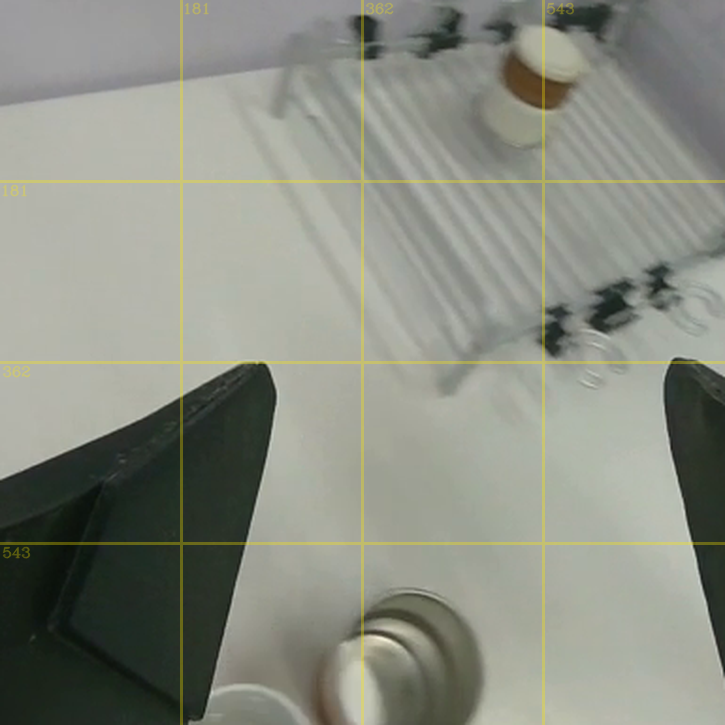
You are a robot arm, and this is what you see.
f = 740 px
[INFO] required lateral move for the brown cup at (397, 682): left
